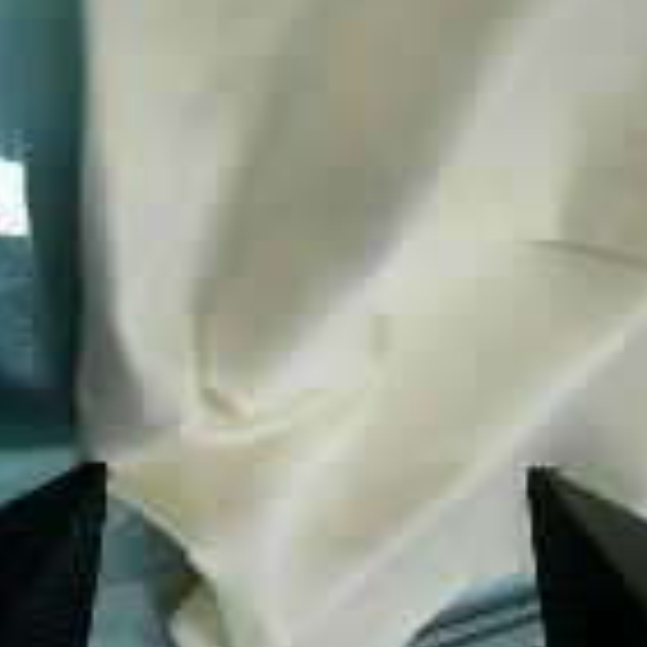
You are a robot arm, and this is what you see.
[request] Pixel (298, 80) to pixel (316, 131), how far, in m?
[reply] 0.010 m.
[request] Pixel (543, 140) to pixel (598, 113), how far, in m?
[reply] 0.013 m.
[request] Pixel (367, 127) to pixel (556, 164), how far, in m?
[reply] 0.060 m.
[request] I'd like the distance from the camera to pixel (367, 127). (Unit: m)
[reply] 0.159 m.
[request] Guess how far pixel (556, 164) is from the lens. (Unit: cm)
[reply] 20.6 cm.
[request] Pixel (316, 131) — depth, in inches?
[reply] 6.2 in.
